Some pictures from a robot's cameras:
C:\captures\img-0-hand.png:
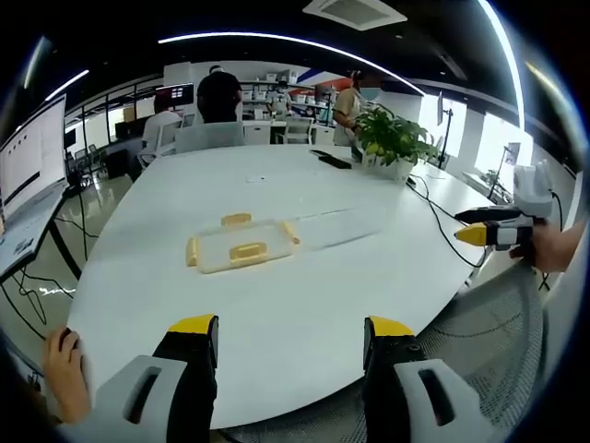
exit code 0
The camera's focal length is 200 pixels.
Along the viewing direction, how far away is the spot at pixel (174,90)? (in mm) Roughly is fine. 2039 mm
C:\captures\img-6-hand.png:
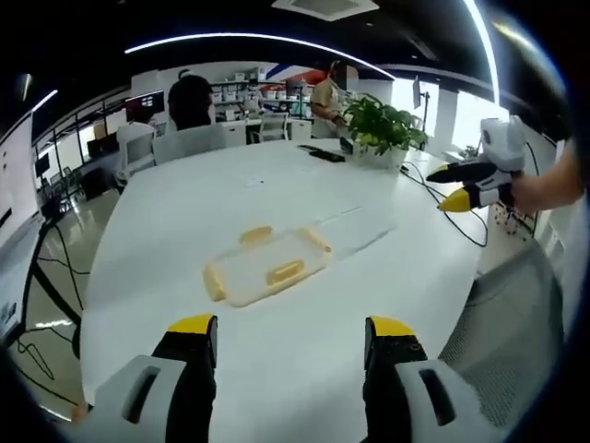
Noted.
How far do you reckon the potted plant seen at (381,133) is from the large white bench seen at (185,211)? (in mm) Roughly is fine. 759 mm
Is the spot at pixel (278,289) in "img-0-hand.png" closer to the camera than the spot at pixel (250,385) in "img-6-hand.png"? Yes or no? no
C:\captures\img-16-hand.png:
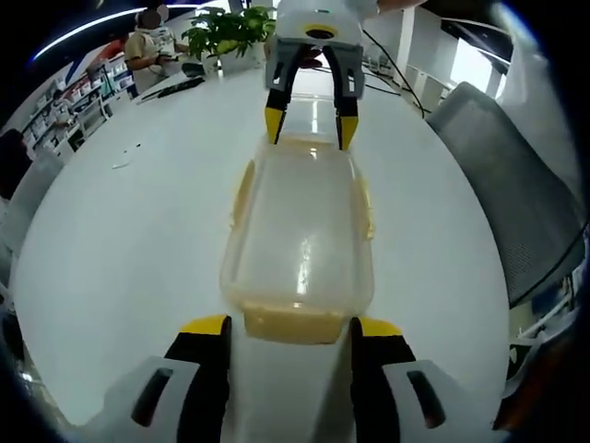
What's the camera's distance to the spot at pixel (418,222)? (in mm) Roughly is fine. 169 mm
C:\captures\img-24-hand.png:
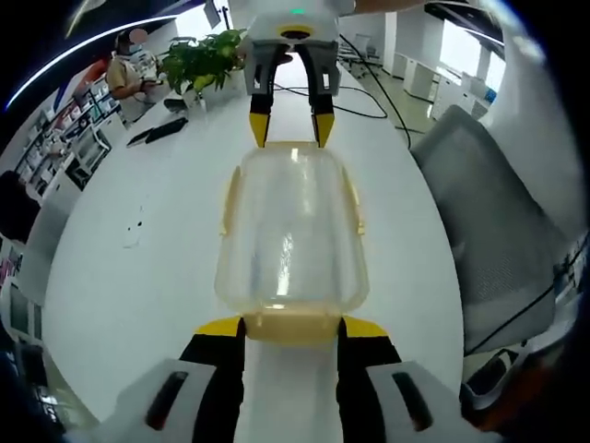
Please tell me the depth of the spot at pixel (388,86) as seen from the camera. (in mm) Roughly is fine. 2732 mm
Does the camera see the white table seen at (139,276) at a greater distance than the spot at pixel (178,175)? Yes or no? no
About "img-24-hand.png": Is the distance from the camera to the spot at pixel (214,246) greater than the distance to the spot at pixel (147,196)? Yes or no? no
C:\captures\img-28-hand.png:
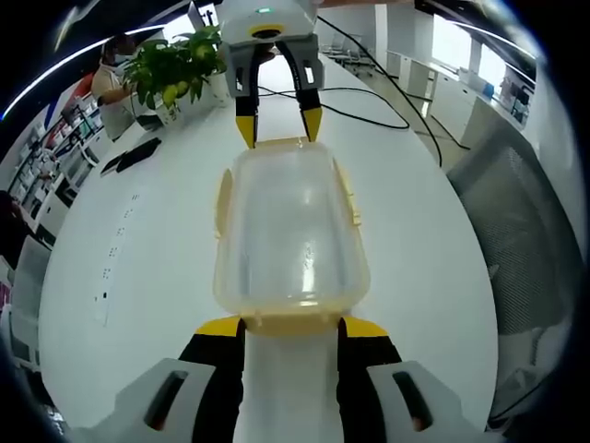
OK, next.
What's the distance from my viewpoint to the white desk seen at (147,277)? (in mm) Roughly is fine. 209 mm
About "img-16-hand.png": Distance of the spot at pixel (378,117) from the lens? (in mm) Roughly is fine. 294 mm
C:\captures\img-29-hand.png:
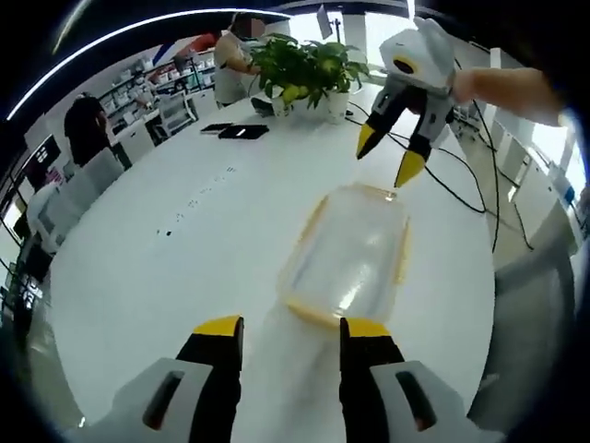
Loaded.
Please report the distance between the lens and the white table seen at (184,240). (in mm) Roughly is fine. 304 mm
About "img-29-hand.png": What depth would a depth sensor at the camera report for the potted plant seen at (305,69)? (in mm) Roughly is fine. 416 mm
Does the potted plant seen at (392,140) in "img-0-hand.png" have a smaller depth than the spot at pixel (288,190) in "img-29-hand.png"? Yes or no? no
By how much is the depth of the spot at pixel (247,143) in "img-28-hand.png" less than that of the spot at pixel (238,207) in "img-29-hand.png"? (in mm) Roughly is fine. 138 mm
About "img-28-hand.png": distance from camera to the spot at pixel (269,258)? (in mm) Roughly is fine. 200 mm
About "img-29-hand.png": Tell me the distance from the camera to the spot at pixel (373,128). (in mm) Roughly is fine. 207 mm
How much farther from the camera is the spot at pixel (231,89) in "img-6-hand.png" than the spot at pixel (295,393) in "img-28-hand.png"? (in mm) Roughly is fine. 3979 mm
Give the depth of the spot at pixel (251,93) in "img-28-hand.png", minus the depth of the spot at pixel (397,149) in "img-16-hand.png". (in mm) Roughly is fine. -74 mm
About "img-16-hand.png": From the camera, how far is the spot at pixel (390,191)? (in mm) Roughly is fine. 189 mm
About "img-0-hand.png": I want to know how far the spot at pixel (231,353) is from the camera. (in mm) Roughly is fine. 185 mm
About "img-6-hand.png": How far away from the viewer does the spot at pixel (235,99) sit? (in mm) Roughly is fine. 4288 mm
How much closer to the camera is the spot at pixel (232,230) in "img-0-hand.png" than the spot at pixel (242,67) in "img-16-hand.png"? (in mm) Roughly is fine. 161 mm
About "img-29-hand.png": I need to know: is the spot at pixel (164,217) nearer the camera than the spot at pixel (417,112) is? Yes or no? no
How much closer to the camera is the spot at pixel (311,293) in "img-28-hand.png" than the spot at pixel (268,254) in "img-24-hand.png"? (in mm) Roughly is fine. 34 mm
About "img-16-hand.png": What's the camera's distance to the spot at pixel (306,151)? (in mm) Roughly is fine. 214 mm
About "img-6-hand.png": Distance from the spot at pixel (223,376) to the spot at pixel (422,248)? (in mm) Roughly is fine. 409 mm
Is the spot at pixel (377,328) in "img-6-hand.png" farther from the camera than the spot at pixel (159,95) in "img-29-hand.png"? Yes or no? no
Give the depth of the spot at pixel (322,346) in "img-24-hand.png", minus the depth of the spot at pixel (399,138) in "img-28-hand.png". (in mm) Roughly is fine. -119 mm
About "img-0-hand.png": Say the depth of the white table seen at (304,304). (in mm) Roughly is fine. 254 mm
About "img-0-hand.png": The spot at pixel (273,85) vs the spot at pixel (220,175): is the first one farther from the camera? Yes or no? yes
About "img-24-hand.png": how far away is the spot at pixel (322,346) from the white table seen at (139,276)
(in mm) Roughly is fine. 313 mm
